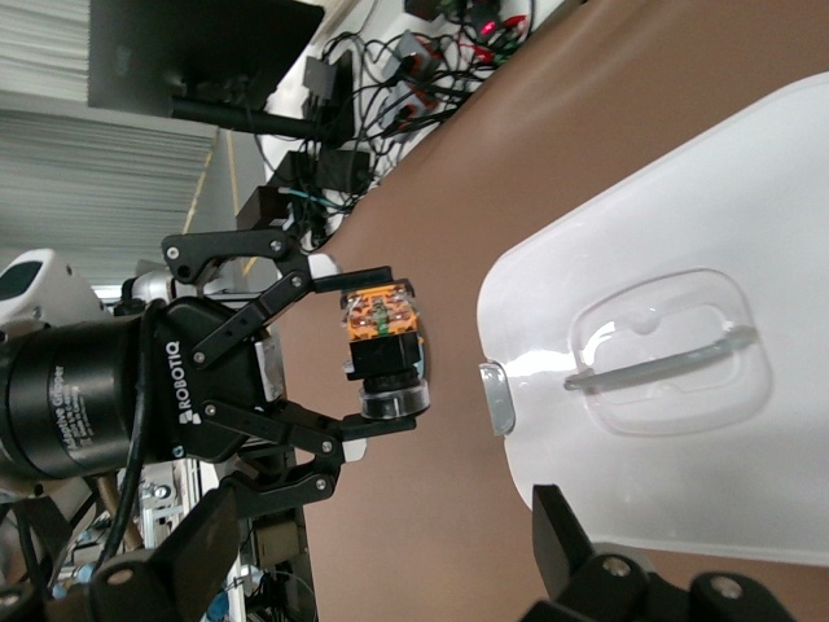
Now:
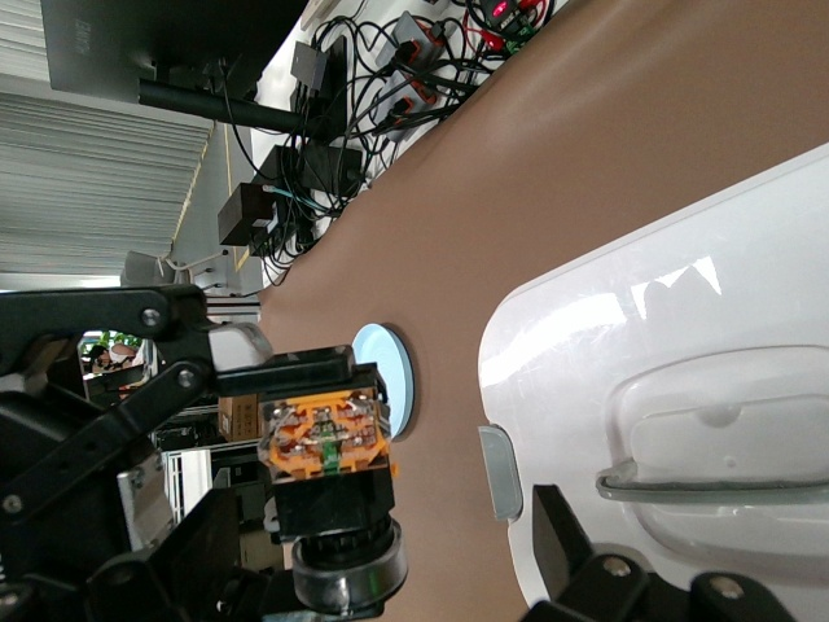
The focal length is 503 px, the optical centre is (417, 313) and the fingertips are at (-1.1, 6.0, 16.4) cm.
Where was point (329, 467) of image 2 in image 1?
[382, 332]
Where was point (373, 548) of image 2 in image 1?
[408, 383]
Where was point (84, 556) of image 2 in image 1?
[237, 394]
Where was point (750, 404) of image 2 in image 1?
[666, 316]
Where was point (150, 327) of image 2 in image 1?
[276, 251]
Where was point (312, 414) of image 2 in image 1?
[371, 300]
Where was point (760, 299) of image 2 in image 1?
[673, 239]
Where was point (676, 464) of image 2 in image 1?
[619, 363]
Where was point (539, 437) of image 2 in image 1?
[525, 363]
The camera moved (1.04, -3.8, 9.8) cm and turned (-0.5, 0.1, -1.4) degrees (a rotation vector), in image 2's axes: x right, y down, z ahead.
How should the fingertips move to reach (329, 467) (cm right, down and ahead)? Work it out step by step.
Same point in image 1: (382, 332)
Lens distortion: small
Without the rotation = (382, 332) rotated by (0.5, -0.1, 1.4) degrees = (381, 327)
Shift in y = 327 - 467 = -140 px
Pixels from centre = 327 - 313 = 14 px
Depth = (focal length × move down - pixels from centre × move ahead) / shift = (503 × (-3.8) - 14 × 9.8) / (-140) = (-1911.4 - 137.2) / (-140) = -2048.6 / (-140) = 14.6 cm
Right of the camera = (x - centre x) × depth / focal length = (329 - 417) × 14.6 / 503 = -2.6 cm
Down from the camera = (y - centre y) × depth / focal length = (467 - 313) × 14.6 / 503 = 4.5 cm
Offset = (right, down, depth) - fingertips = (-2.6, 4.5, 14.6) - (-1.1, 6.0, 16.4) = (-1.5, -1.5, -1.8) cm
Between the fingers? maybe
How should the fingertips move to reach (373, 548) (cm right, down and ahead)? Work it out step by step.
Same point in image 1: (408, 383)
Lens distortion: small
Without the rotation = (408, 383) rotated by (0.5, -0.1, 1.4) degrees = (405, 378)
Shift in y = 378 - 548 = -170 px
Pixels from centre = 378 - 313 = 65 px
Depth = (focal length × move down - pixels from centre × move ahead) / shift = (503 × (-3.8) - 65 × 9.8) / (-170) = (-1911.4 - 637) / (-170) = -2548.4 / (-170) = 15.0 cm
Right of the camera = (x - centre x) × depth / focal length = (373 - 417) × 15.0 / 503 = -1.3 cm
Down from the camera = (y - centre y) × depth / focal length = (548 - 313) × 15.0 / 503 = 7.0 cm
Offset = (right, down, depth) - fingertips = (-1.3, 7.0, 15.0) - (-1.1, 6.0, 16.4) = (-0.2, 1.0, -1.4) cm
Between the fingers? yes
